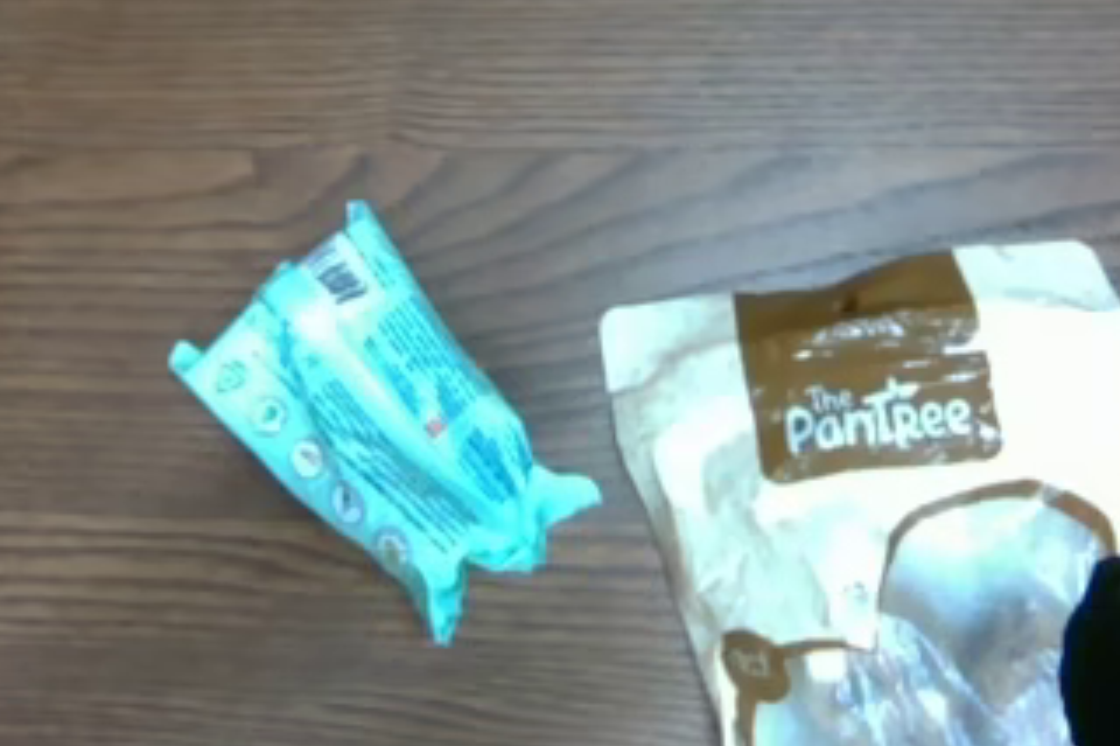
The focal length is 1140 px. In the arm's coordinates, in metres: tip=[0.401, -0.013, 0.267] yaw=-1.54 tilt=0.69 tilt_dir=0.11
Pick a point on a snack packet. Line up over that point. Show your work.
Snack packet: pixel (876, 425)
Spot straight below the gripper: (530, 527)
Error right in the picture ≈ 0.101 m
Error up in the picture ≈ 0.030 m
Picture right, in the arm's axes = (cos(yaw), sin(yaw)) = (cos(-1.54), sin(-1.54)) = (0.031, -1.000)
Picture up, in the arm's axes = (-sin(yaw), cos(yaw)) = (1.000, 0.031)
Move = error right * picture right + error up * picture up = 0.101 * (0.031, -1.000) + 0.030 * (1.000, 0.031) = (0.033, -0.100) m
Target = tip + move = (0.401, -0.013) + (0.033, -0.100) = (0.434, -0.113) m
Distance to move = sqrt(0.033^2 + (-0.100)^2) = 0.105 m
Lined up already (within 0.02 m)? 0.105 >= 0.02, so no
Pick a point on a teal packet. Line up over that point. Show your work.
Teal packet: pixel (341, 383)
Spot straight below the gripper: (530, 527)
Error right in the picture ≈ -0.057 m
Error up in the picture ≈ 0.041 m
Picture right, in the arm's axes = (cos(yaw), sin(yaw)) = (cos(-1.54), sin(-1.54)) = (0.031, -1.000)
Picture up, in the arm's axes = (-sin(yaw), cos(yaw)) = (1.000, 0.031)
Move = error right * picture right + error up * picture up = -0.057 * (0.031, -1.000) + 0.041 * (1.000, 0.031) = (0.039, 0.058) m
Target = tip + move = (0.401, -0.013) + (0.039, 0.058) = (0.440, 0.045) m
Distance to move = sqrt(0.039^2 + 0.058^2) = 0.070 m
Lined up already (within 0.02 m)? 0.070 >= 0.02, so no
